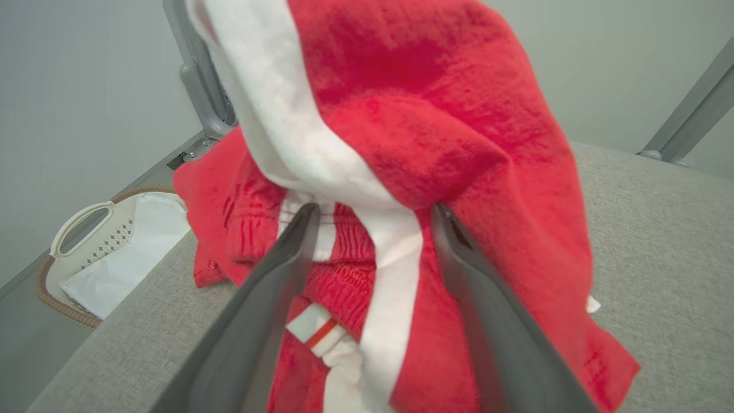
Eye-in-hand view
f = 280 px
### Guess how far pixel [198, 297] is from the lens.
Options: 96 mm | 295 mm | 55 mm | 169 mm
169 mm

### Quick check: how far is pixel [371, 187] from pixel [483, 313]?
Options: 49 mm | 25 mm
49 mm

### Say the depth of pixel [617, 312].
Options: 85 mm | 156 mm | 287 mm | 528 mm
156 mm

### Is the separation between pixel [660, 263] and the camera under 270 mm?
Options: Yes | No
Yes

### Please report the distance between the lens and pixel [483, 313].
Options: 550 mm | 67 mm | 272 mm | 134 mm
67 mm

### Check: pixel [371, 187] nearer than 40 mm to camera?
Options: No | Yes
No

